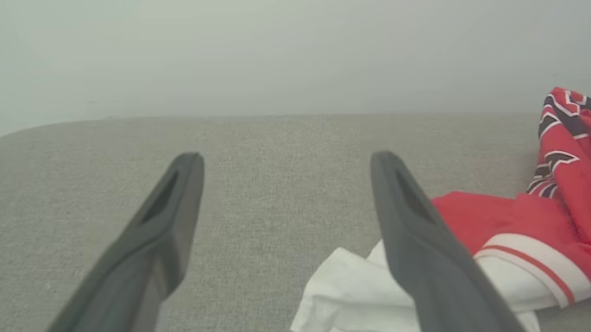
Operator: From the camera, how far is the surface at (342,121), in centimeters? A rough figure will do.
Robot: The depth is 46 cm.
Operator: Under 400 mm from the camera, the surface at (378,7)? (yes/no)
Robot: No.
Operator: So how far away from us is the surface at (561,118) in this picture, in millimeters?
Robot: It's roughly 309 mm from the lens.
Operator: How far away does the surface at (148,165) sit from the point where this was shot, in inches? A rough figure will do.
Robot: Depth: 15 in.
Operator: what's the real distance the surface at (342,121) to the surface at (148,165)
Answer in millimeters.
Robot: Looks like 203 mm.
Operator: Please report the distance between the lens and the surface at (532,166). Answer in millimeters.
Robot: That's 363 mm.
